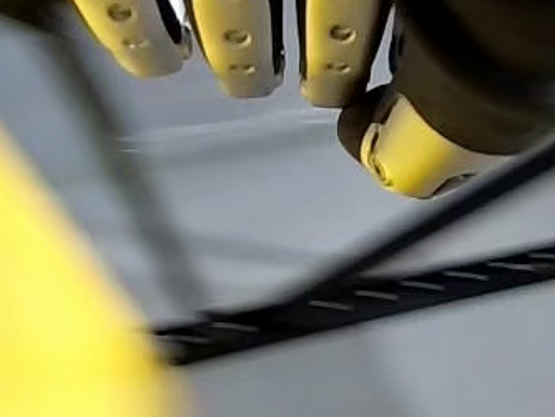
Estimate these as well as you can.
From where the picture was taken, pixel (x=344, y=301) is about 0.565 m away.
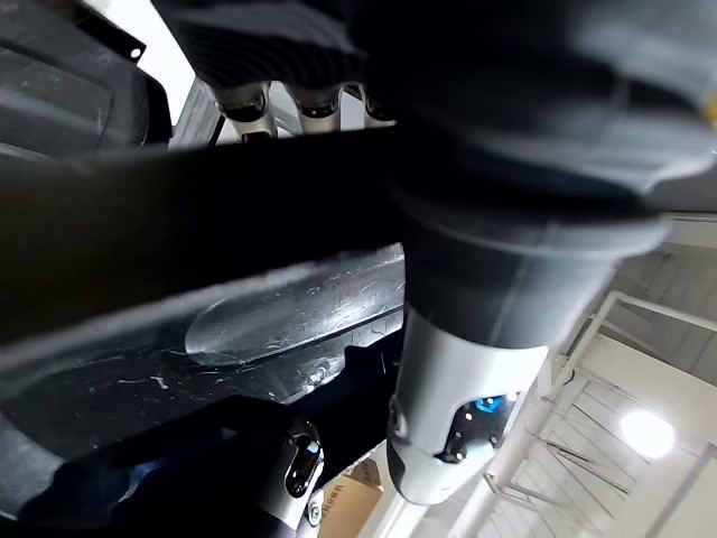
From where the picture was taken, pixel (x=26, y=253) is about 0.068 m away.
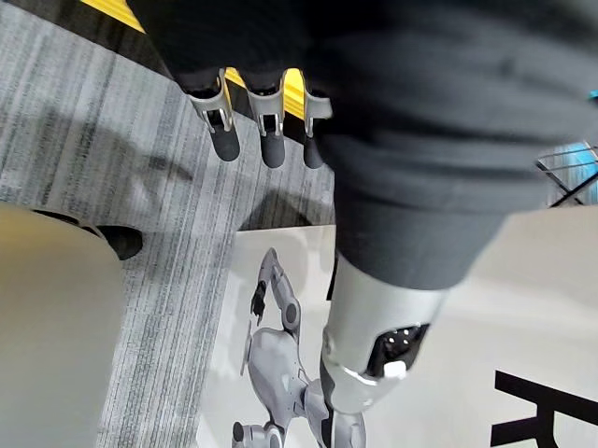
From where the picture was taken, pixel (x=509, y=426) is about 0.179 m away.
